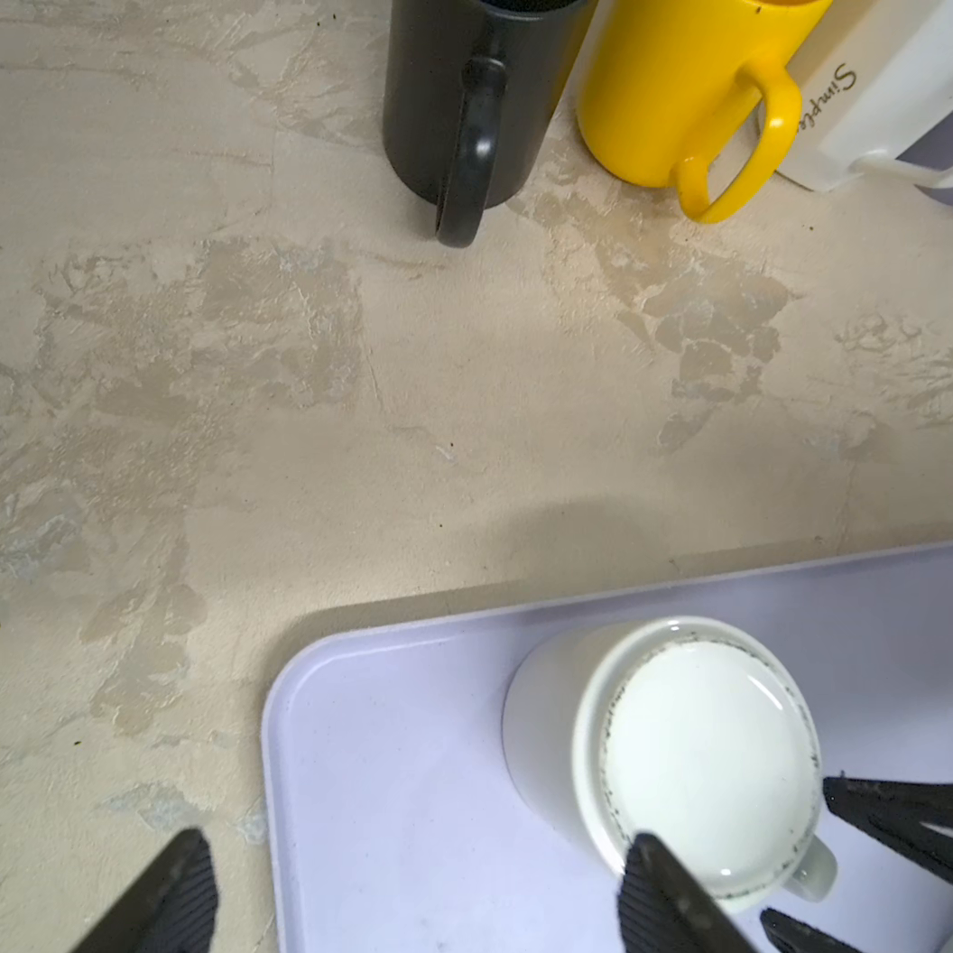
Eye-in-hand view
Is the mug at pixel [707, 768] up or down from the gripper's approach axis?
down
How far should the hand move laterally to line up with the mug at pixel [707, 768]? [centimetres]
right: 8.7 cm
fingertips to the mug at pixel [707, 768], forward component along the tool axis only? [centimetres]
6.9 cm
